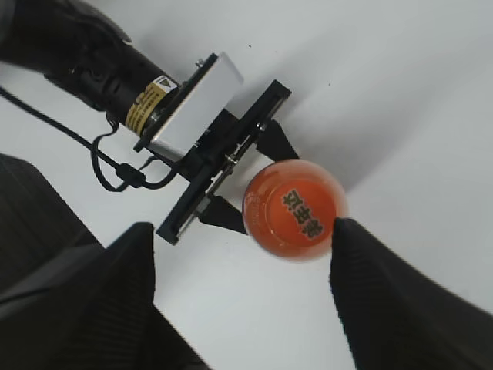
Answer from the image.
how far till the fingertips are even with the label at (148, 99) 18.5 cm
Should the hand be moved left or right to match up with the label at (148, 99)? Left
How much up-down offset separates the label at (148, 99) from the TCP's approach line in the tool frame? Up: 0.4 cm
